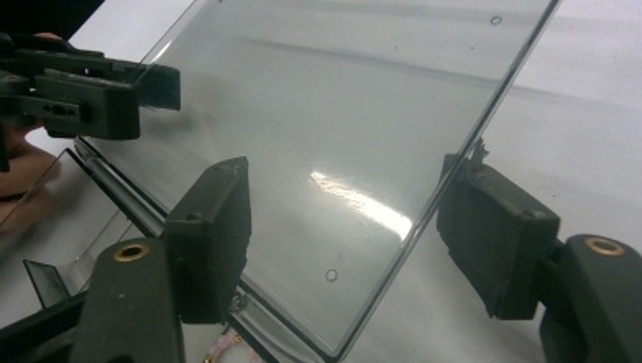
Is the spot at (342, 96) set back farther from the camera than the spot at (163, 263)? Return a boolean. True
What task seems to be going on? Handling a clear plastic case
Is the spot at (496, 326) at a shallower depth than the spot at (573, 33)? Return a boolean. True
For this image, determine the depth of the spot at (314, 107). Reply in plain English. Its depth is about 18.1 cm.
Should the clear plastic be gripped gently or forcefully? Gently
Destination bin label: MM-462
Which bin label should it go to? It should go to the bin labeled MM-462.
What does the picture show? Dark gripper jaws are around a clear plastic panel above a white surface, with another dark gripper and part of a hand at the left.
What is the depth value of the spot at (128, 10)? Reply in plain English. Around 37.7 cm.
